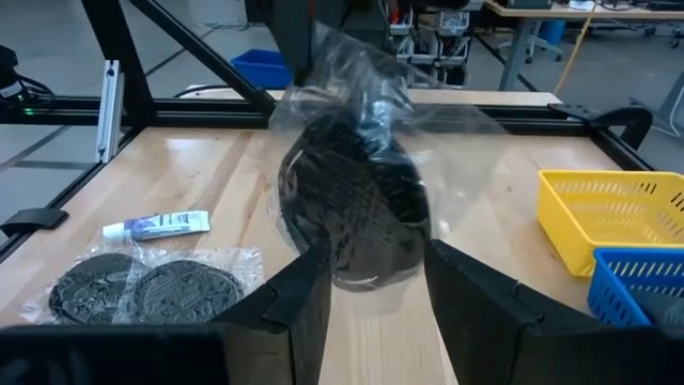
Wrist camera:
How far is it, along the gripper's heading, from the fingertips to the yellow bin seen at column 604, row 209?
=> approx. 26.0 cm
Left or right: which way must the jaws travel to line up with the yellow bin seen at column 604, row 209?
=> right
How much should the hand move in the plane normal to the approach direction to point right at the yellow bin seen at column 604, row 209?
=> right 28.3 cm, down 9.5 cm
